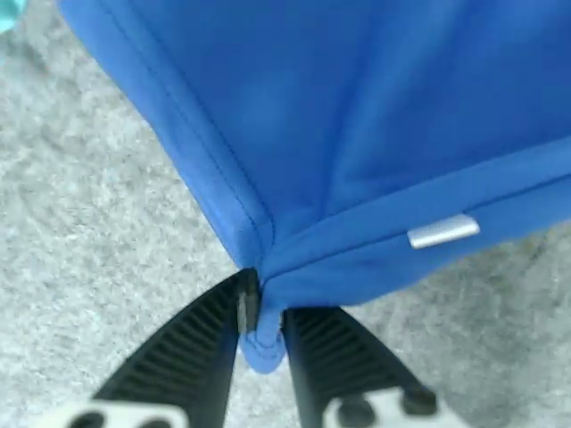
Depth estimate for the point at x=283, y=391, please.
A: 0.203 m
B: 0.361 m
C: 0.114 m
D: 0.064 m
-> A
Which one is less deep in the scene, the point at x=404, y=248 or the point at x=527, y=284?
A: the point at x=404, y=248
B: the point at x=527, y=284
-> A
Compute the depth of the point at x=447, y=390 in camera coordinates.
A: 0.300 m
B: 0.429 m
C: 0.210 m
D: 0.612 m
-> C
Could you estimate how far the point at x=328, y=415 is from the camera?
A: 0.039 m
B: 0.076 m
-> B
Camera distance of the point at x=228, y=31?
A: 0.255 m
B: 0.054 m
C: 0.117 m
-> C
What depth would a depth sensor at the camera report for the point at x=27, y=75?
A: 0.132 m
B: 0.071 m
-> A
